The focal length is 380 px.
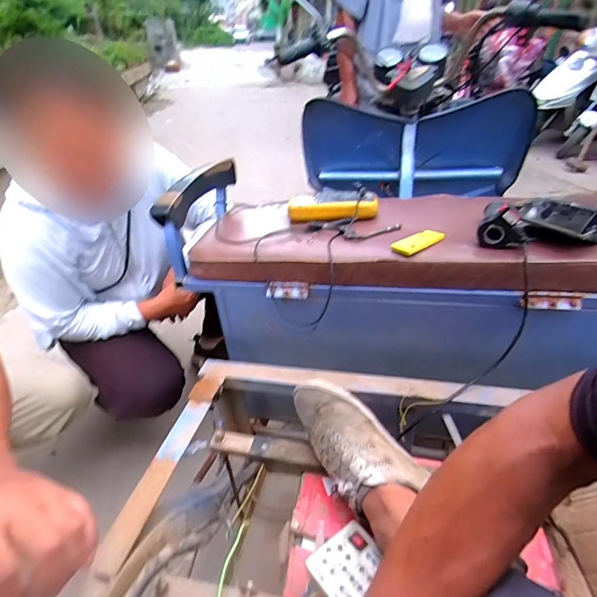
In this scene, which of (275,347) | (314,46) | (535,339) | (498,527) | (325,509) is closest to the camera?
(498,527)

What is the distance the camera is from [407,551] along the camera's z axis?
0.28 meters

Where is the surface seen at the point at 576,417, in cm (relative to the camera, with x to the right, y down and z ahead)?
(19.5, 8.3, 26.4)

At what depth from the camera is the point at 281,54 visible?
95.7cm

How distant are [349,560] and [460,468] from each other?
22.1 centimetres

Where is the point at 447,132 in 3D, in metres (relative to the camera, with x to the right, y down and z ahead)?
(0.425, -0.474, 1.076)

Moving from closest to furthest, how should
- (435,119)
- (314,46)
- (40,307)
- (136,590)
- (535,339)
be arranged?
(136,590), (535,339), (40,307), (314,46), (435,119)

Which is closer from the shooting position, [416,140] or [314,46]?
[314,46]

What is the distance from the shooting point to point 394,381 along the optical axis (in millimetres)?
624

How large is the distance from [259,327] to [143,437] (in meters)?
0.70

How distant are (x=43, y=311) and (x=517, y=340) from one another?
0.94 metres

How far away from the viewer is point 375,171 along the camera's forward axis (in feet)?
3.98

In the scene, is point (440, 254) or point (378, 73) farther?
point (378, 73)

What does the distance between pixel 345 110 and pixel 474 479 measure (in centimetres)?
104.8

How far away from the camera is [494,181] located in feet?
3.74

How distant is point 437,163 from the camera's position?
3.740 feet

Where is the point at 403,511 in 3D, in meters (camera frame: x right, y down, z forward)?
(0.109, 0.222, 0.391)

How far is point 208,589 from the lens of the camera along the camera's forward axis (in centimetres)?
43.9

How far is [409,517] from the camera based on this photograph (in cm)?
29.6

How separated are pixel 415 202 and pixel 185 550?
738mm

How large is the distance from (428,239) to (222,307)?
14.97 inches

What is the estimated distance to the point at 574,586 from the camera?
1.418ft

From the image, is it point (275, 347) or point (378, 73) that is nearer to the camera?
point (275, 347)
